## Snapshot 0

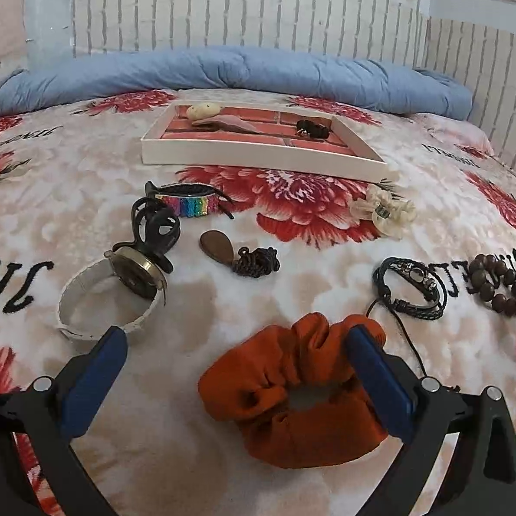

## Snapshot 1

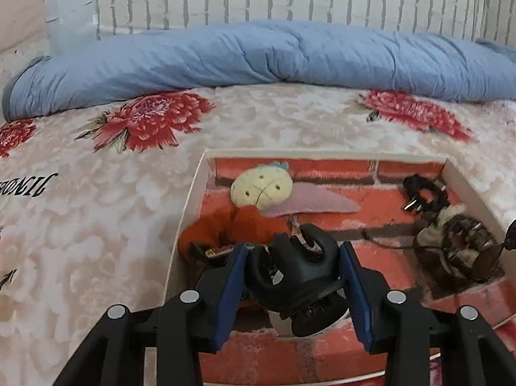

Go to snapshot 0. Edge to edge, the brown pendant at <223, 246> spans 1.3 inches.
